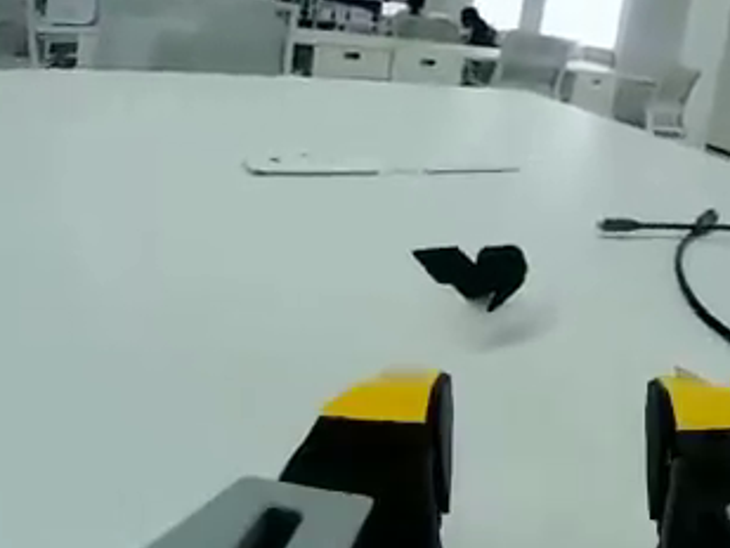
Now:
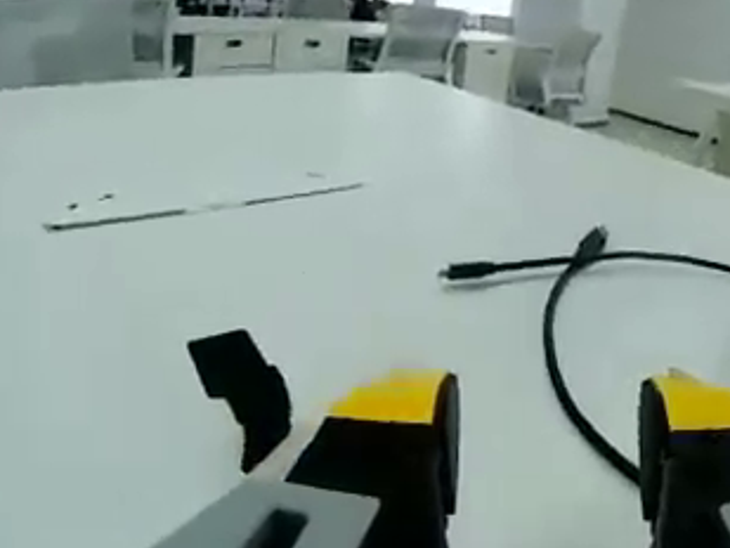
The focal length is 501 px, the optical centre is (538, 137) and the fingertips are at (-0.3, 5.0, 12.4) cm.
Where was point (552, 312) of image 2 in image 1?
[681, 265]
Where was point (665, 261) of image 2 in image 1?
out of view
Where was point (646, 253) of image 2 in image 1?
out of view
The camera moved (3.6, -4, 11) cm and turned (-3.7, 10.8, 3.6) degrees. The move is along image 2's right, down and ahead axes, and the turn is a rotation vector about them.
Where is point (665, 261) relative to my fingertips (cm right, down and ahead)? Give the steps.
In image 1: out of view, so can't triangulate
Estimated depth ≈ 35.4 cm
Right of the camera ≈ 9.4 cm
Down from the camera ≈ 9.1 cm
Offset = (right, down, depth) - fingertips = (9.4, 9.1, 35.4) - (-0.3, 5.0, 12.4) = (9.7, 4.1, 23.0) cm
Would closing now pinch that exact spot? no
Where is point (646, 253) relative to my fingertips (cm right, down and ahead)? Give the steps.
In image 1: out of view, so can't triangulate
Estimated depth ≈ 35.2 cm
Right of the camera ≈ 7.8 cm
Down from the camera ≈ 8.5 cm
Offset = (right, down, depth) - fingertips = (7.8, 8.5, 35.2) - (-0.3, 5.0, 12.4) = (8.1, 3.5, 22.8) cm
Would closing now pinch that exact spot? no
